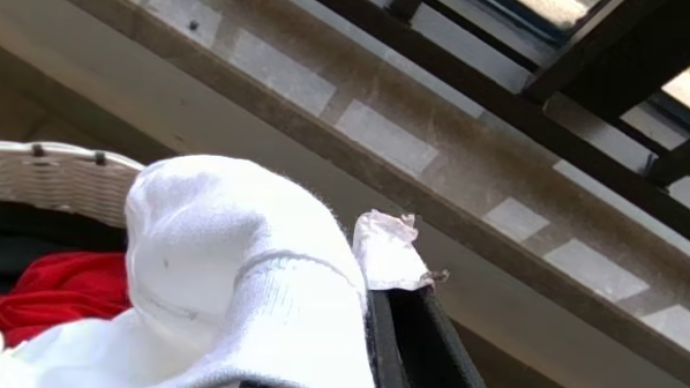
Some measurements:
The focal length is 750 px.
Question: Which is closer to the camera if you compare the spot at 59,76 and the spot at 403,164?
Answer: The spot at 403,164.

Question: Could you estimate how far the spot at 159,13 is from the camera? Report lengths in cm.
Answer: 63.5 centimetres.

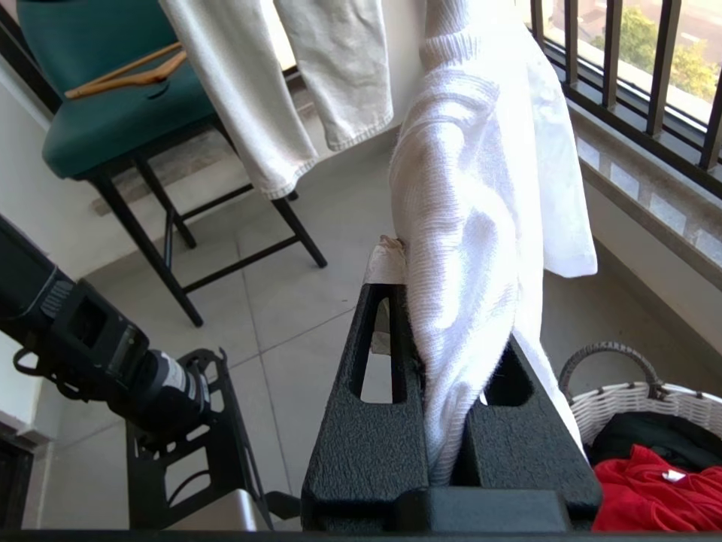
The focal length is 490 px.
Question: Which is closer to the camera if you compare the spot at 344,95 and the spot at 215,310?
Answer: The spot at 344,95.

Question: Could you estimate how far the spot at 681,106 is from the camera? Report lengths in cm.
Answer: 92.2 centimetres.

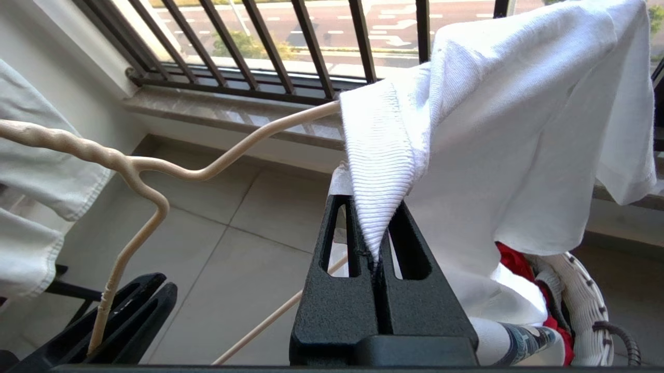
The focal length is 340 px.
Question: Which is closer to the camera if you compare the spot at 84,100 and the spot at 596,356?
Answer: The spot at 596,356.

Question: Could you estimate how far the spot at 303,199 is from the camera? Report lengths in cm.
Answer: 118.8 centimetres.

